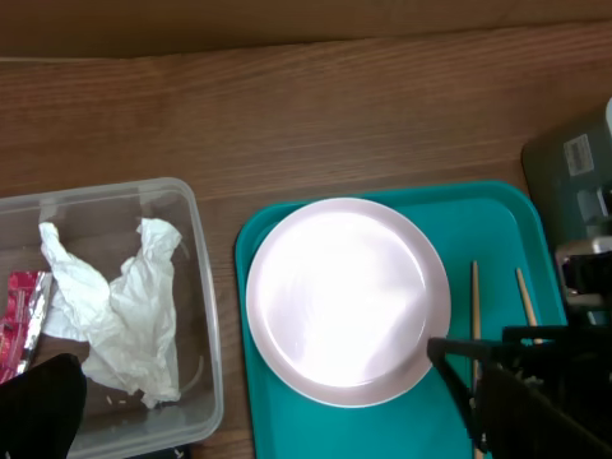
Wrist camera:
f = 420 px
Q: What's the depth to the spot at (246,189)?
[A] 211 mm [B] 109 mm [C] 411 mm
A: C
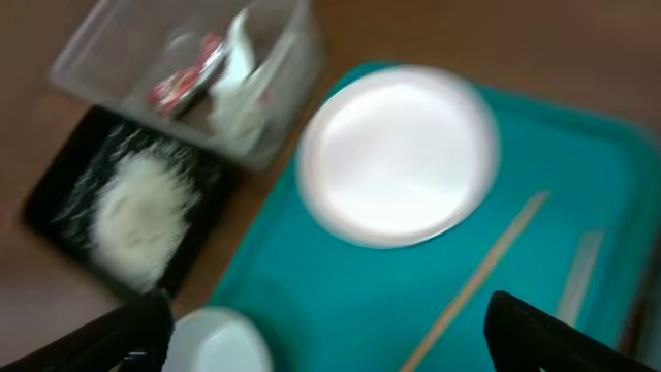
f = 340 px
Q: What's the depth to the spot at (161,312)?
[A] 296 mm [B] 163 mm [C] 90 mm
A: C
